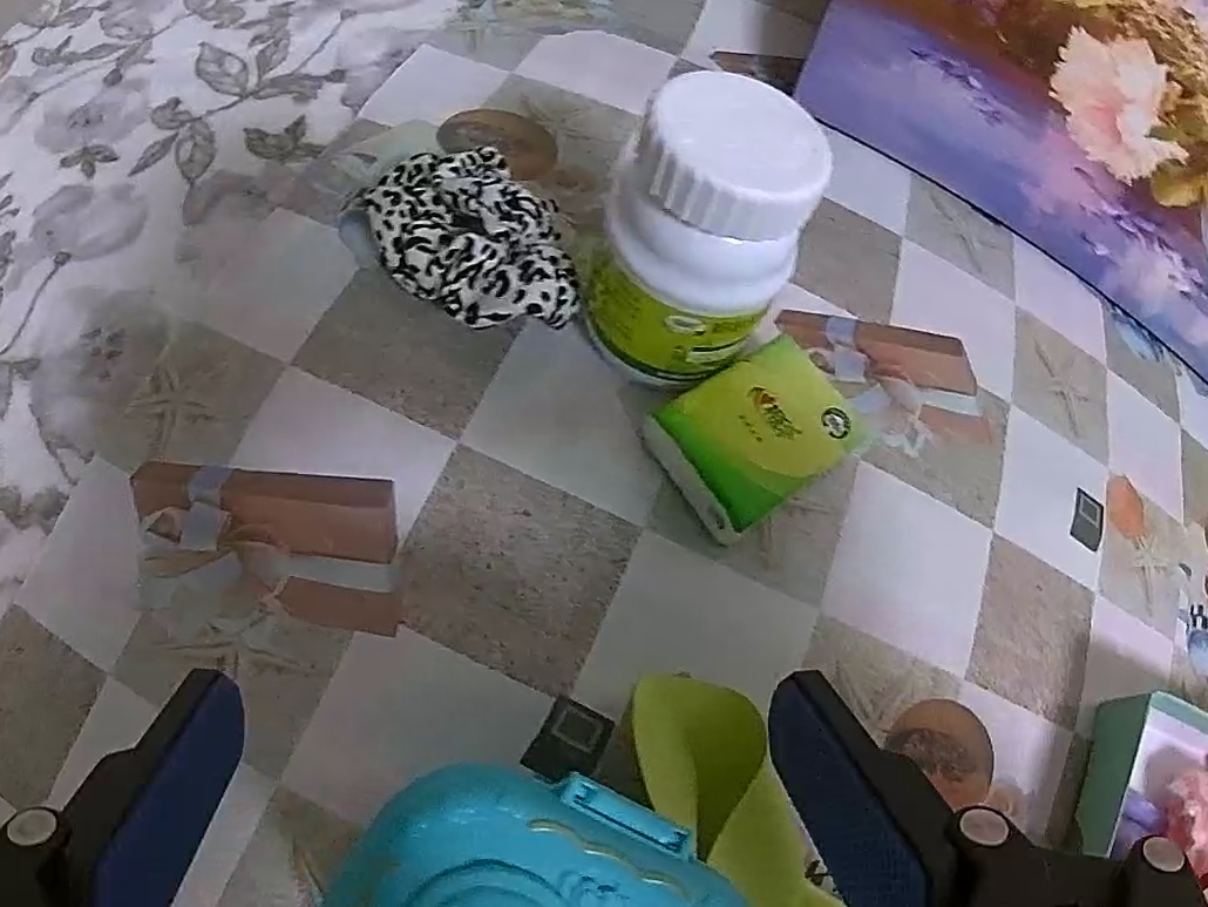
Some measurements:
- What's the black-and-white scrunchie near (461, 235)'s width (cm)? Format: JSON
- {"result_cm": 6}
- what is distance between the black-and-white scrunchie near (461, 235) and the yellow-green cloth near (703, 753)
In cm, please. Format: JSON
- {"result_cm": 18}
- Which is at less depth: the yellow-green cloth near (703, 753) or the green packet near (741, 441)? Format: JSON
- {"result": "yellow-green cloth"}
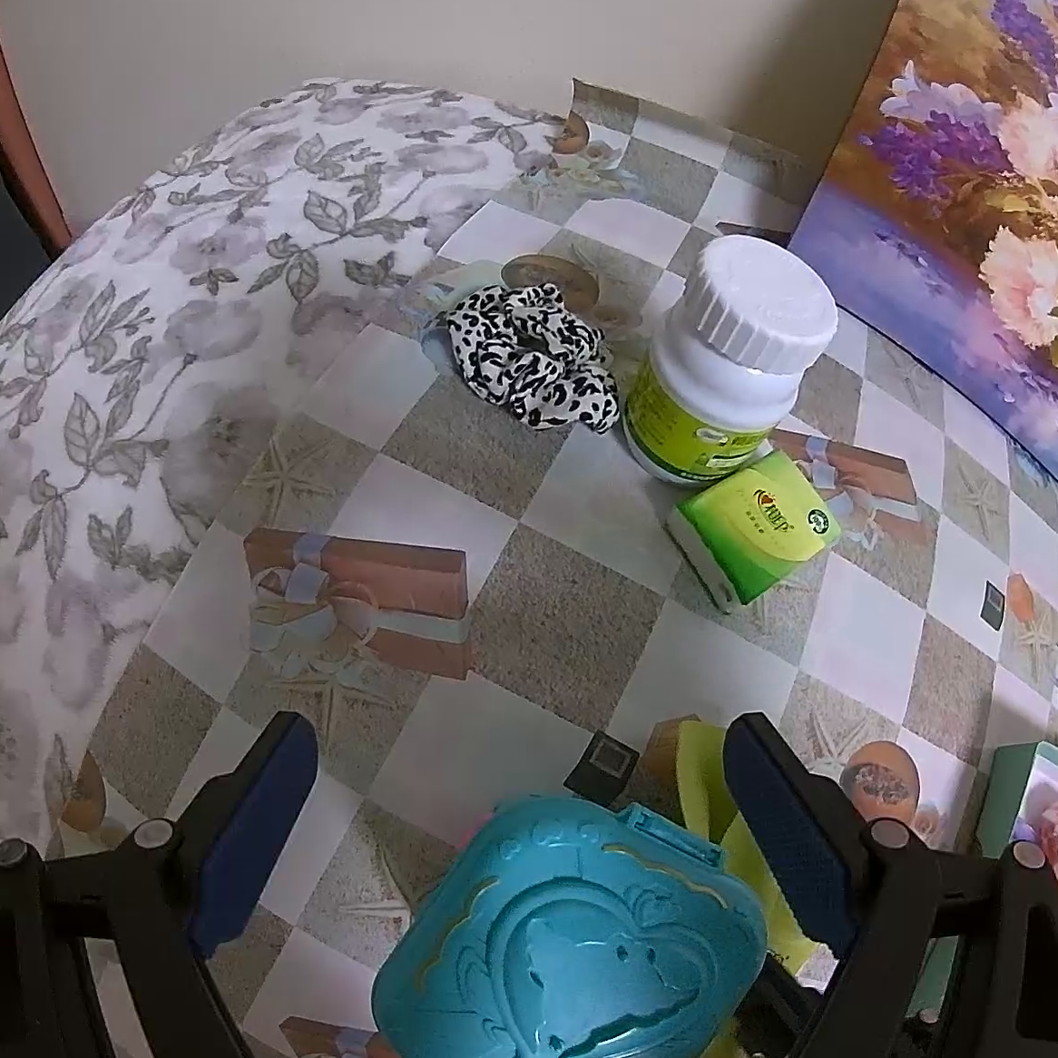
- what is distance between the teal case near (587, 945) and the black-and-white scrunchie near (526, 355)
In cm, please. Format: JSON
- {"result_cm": 20}
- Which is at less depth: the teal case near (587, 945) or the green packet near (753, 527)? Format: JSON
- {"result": "teal case"}
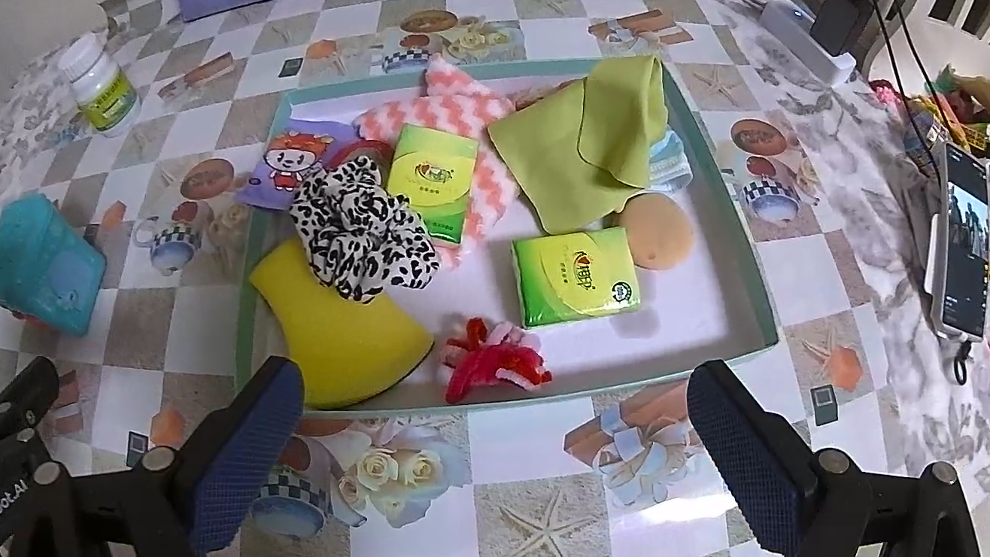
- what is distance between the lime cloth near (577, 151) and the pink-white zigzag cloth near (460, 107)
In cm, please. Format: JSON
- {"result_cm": 8}
